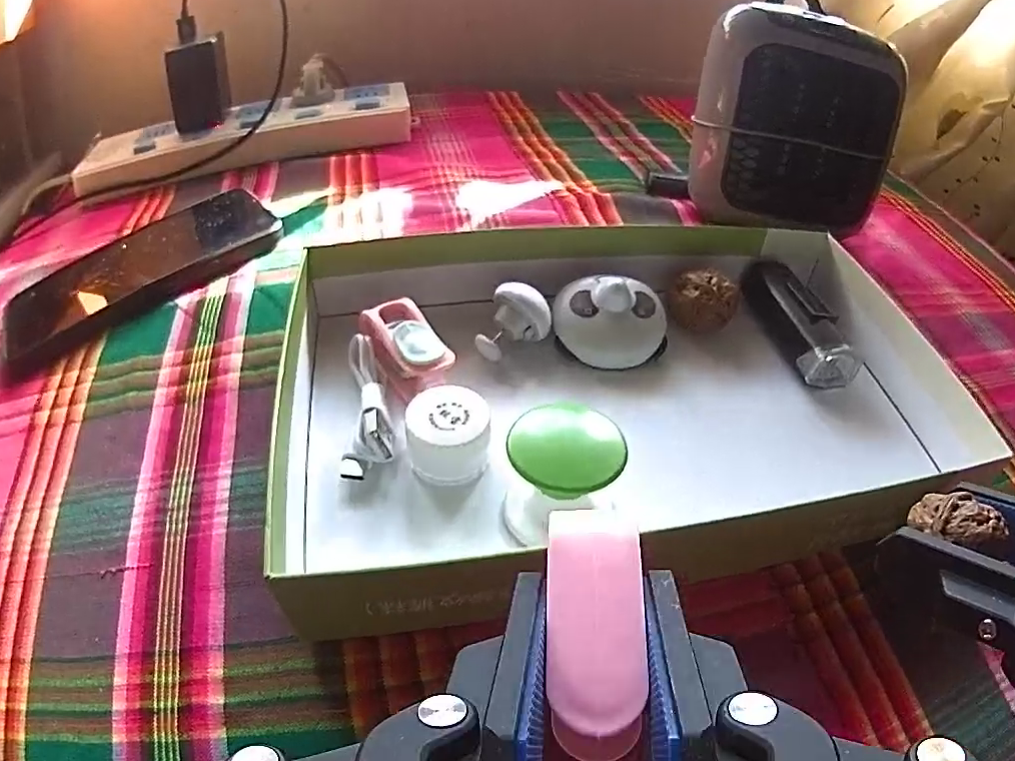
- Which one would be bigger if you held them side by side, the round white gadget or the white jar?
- the round white gadget
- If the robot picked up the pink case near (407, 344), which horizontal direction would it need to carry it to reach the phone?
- left
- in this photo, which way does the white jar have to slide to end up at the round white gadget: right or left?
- right
